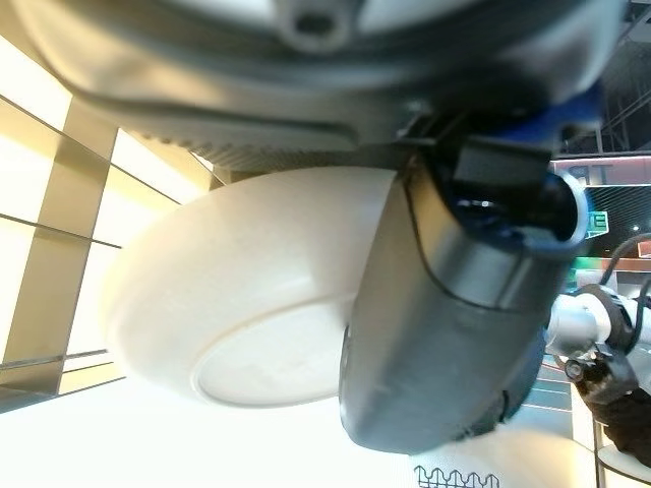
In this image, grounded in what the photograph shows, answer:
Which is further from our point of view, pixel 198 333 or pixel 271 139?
pixel 198 333

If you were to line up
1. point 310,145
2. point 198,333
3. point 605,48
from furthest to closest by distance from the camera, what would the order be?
1. point 198,333
2. point 310,145
3. point 605,48

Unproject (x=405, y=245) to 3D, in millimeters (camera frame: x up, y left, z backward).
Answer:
(2, -12, -55)

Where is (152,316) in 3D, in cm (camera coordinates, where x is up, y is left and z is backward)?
(-1.7, 5.4, -8.9)

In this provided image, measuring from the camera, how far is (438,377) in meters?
0.063

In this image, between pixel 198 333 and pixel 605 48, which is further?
pixel 198 333

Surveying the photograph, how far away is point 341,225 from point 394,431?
56 mm

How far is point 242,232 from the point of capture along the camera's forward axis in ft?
0.260

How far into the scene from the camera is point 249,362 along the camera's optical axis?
0.392 ft

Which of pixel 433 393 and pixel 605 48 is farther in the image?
pixel 433 393

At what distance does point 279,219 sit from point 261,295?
0.022 metres

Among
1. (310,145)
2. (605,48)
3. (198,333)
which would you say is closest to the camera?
(605,48)

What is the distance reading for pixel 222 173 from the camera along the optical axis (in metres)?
0.084

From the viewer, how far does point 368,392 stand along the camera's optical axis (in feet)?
0.244

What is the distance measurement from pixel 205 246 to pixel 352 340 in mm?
45

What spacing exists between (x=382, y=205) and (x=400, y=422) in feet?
0.178

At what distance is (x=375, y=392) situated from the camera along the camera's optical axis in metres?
0.073

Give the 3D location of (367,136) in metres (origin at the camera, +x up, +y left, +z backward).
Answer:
(0.025, -0.006, -0.064)

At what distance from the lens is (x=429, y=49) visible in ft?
0.156

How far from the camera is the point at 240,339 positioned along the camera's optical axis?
0.103 metres

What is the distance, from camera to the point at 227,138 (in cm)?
6.4

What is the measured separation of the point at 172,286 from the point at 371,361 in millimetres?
57
